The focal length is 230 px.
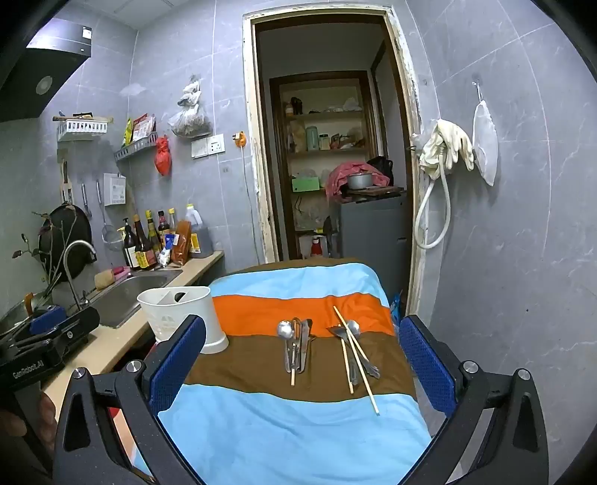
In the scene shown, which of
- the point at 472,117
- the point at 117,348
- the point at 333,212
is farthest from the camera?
the point at 333,212

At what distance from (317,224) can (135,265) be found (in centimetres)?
169.8

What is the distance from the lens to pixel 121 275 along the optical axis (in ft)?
2.786

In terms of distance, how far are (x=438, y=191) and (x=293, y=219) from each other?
1564mm

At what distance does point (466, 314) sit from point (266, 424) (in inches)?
34.28

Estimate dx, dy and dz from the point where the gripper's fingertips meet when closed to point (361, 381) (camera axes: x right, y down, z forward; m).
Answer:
(0.098, 0.172, 0.189)

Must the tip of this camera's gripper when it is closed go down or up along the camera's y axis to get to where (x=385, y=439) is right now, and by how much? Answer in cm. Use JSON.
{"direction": "down", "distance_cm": 20.5}

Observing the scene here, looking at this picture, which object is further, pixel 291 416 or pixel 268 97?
pixel 268 97

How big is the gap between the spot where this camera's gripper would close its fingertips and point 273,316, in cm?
42.1

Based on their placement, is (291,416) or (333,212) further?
(333,212)

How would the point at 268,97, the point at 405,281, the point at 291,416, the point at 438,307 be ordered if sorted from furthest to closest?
the point at 268,97 → the point at 405,281 → the point at 438,307 → the point at 291,416

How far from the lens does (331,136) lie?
6.752ft

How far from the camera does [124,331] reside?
18.41 inches

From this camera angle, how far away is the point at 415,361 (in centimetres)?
8.7

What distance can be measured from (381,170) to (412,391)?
1828 mm

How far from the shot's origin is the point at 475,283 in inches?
26.62

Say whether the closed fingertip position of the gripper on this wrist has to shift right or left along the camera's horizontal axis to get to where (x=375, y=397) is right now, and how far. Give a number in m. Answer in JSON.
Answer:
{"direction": "right", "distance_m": 0.112}

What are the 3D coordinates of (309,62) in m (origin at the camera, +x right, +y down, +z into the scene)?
(0.094, -1.870, 1.693)

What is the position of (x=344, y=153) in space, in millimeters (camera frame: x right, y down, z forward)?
(445, -976, 2103)

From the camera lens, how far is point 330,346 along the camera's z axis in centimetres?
41.4

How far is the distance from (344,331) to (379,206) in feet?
3.426

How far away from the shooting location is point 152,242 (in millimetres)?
956

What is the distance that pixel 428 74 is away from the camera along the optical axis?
68.2 cm

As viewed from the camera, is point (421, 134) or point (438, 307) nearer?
point (421, 134)

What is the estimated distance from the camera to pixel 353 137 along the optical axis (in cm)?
202.9

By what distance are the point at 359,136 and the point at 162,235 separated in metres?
1.949

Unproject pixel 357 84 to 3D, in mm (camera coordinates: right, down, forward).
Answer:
(570, -1666, 1788)
